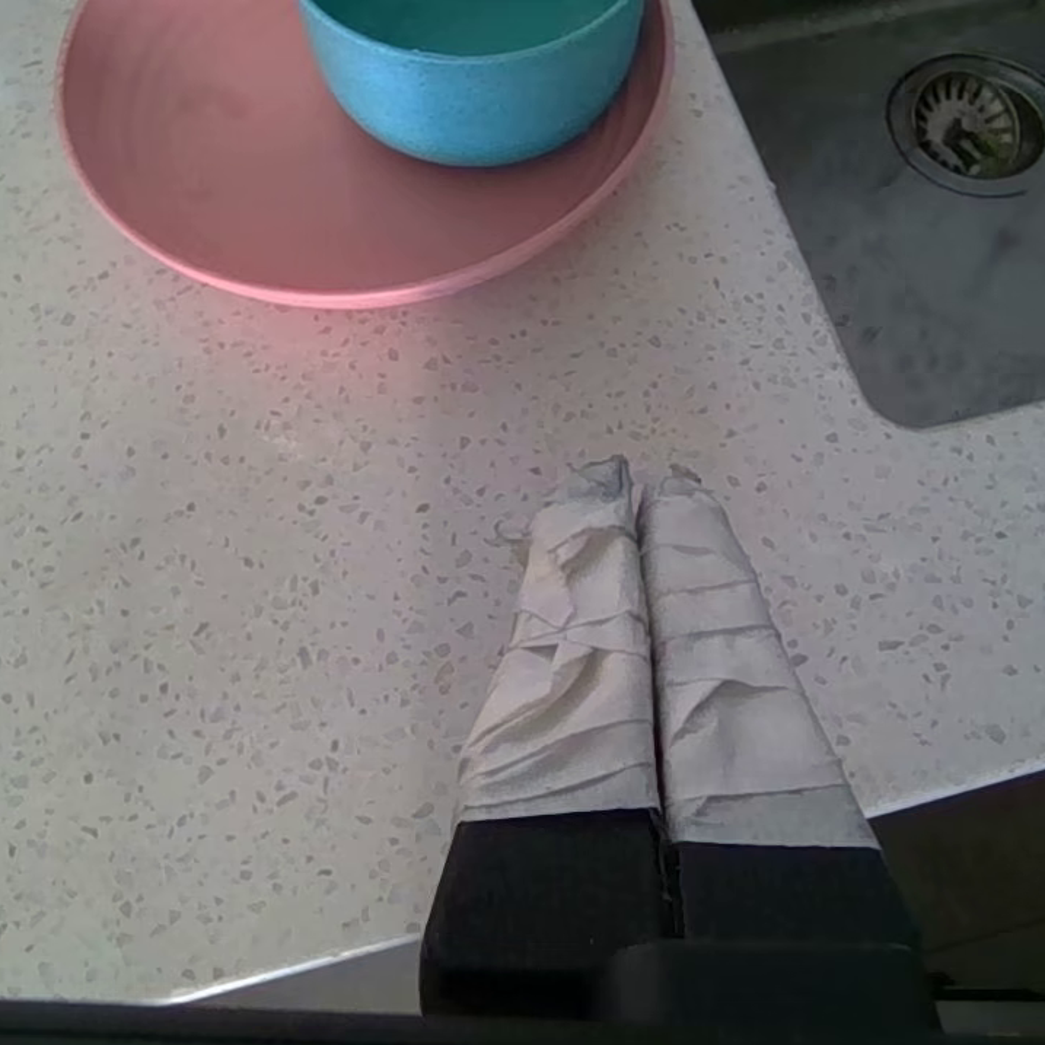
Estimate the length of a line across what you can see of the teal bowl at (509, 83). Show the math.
Real size ≈ 9.2 cm
Endpoints: (327, 83), (623, 83)
Size in pixels = 623 - 327 = 296 px
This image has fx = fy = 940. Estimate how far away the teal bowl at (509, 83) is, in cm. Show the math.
Depth = focal length × real size / size in pixels = 940 × 9.2 / 296 = 29.2 cm
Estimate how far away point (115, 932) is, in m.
0.245
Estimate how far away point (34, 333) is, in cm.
30.6
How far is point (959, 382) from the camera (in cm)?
28.9
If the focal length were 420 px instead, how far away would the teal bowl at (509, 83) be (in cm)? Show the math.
Depth = focal length × real size / size in pixels = 420 × 9.2 / 296 = 13.1 cm
